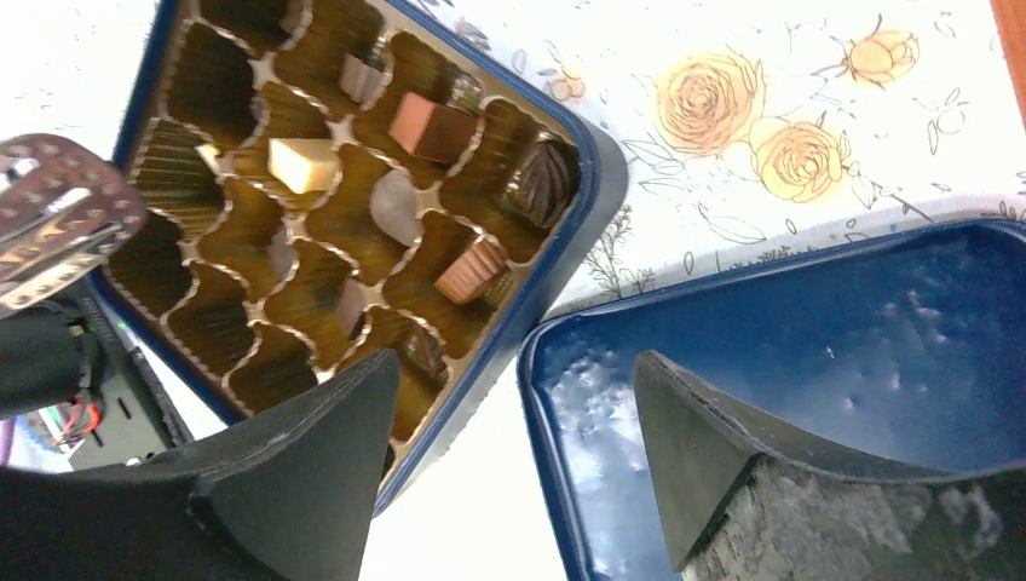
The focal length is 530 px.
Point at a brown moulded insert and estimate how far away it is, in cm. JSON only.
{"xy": [340, 224], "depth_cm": 21.1}
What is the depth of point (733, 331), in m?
0.20
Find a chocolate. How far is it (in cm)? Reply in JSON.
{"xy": [432, 130], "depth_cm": 19.1}
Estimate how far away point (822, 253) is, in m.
0.18
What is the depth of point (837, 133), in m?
0.18
